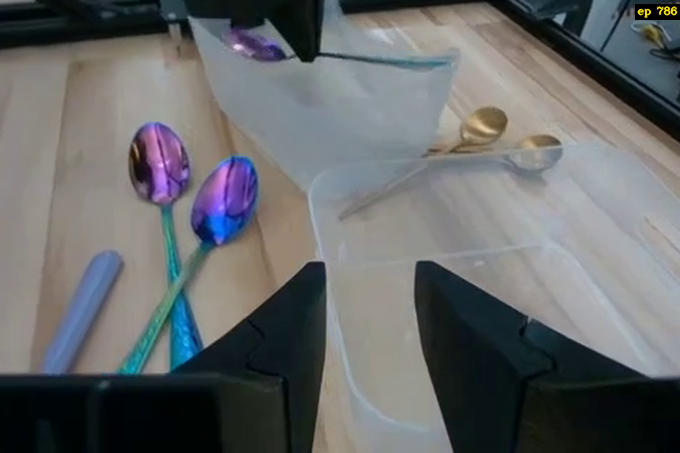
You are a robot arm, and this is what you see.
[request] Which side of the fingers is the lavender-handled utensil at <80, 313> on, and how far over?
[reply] 6.0 in to the left, roughly.
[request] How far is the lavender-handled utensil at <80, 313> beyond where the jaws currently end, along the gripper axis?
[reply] Roughly 4.9 in ahead of the tips.
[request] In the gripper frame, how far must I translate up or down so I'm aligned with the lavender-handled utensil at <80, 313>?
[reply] Target offset 3.8 in down.
